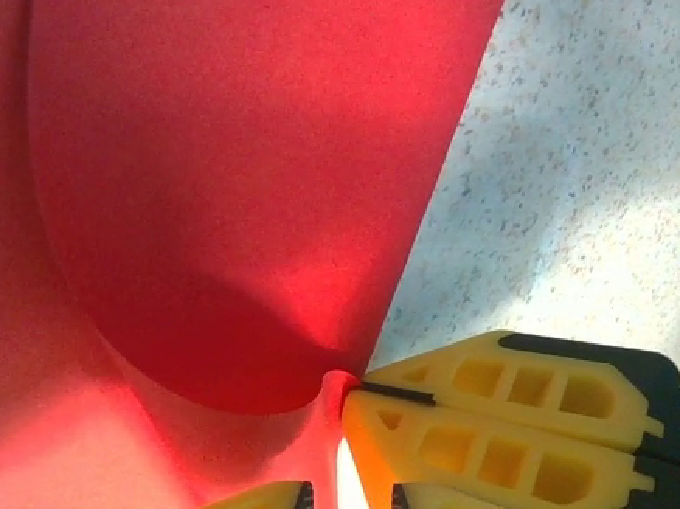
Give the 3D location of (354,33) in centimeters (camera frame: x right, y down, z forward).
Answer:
(0.3, -4.0, 11.3)

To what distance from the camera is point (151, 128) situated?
91 mm

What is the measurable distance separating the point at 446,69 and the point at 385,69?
0.064 feet

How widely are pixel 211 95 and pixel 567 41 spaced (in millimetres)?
113

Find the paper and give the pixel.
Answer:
(236, 149)

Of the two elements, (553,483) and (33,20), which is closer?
(33,20)

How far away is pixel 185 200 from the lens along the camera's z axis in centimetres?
10.0

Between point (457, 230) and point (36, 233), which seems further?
point (457, 230)

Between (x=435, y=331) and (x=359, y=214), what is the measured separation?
5.6cm

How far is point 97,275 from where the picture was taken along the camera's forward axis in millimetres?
93

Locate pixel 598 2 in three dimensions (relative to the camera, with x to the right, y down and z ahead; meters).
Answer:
(0.072, -0.070, 0.171)

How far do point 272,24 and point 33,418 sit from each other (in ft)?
0.241

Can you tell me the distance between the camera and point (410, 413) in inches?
5.30

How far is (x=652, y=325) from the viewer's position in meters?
0.348

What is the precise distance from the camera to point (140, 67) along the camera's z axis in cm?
8.7

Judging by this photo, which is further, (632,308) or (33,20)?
(632,308)

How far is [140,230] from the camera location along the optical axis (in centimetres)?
9.6

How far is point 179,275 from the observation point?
0.341 feet
